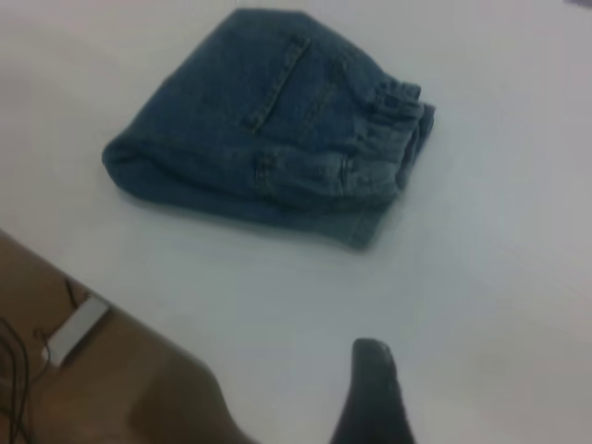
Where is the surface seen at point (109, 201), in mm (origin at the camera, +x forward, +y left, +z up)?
(515, 166, 23)

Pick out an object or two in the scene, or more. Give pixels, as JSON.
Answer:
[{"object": "white box", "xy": [74, 333]}, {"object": "pants", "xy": [268, 129]}]

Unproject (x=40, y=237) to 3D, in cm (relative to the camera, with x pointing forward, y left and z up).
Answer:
(49.5, 21.9, -1.0)

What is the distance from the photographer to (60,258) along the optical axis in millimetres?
485

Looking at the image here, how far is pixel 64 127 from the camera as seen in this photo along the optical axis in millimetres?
562

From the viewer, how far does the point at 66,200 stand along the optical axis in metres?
0.516

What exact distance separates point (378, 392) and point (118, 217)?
17.26 inches

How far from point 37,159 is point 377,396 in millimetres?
516

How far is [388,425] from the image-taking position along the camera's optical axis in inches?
3.52

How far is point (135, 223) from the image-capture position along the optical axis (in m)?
0.503

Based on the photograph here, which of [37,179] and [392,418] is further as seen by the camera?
[37,179]

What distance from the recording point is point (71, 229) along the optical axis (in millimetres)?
500

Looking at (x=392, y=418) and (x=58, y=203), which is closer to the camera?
(x=392, y=418)

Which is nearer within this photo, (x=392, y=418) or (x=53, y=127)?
(x=392, y=418)

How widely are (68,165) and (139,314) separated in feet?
0.575

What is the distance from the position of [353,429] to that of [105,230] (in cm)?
44.5

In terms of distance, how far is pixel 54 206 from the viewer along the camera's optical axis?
51.2 centimetres

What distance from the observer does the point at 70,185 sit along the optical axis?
524 millimetres
